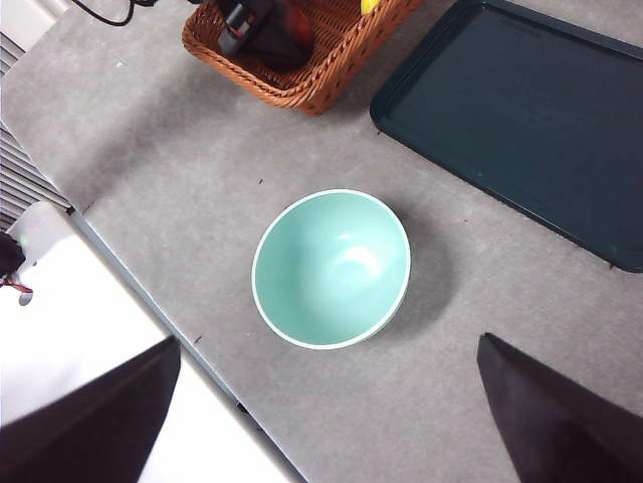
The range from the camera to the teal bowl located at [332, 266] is 37.8 cm.
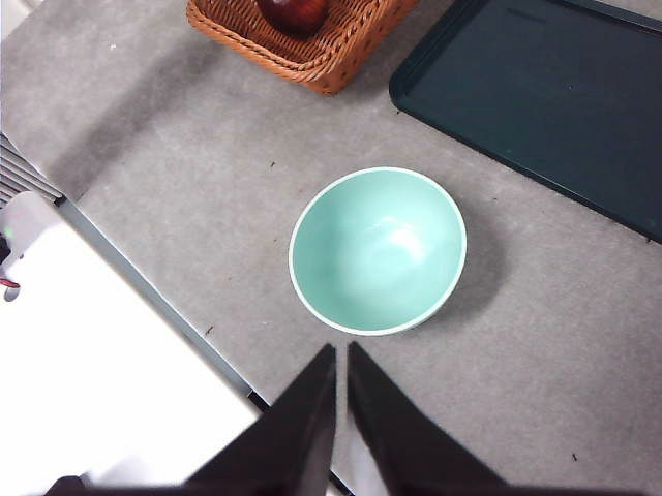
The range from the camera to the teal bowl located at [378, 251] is 36.3 cm.
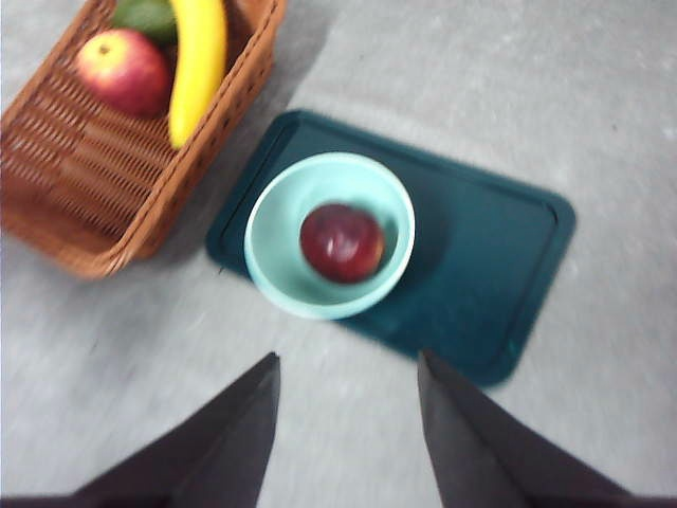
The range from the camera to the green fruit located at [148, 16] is 42.2 cm.
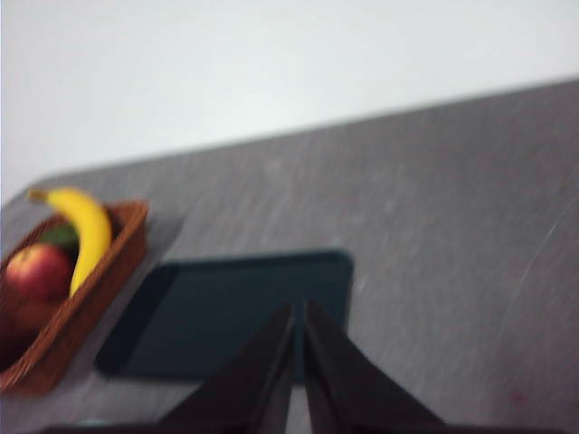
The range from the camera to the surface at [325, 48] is 66.5 cm.
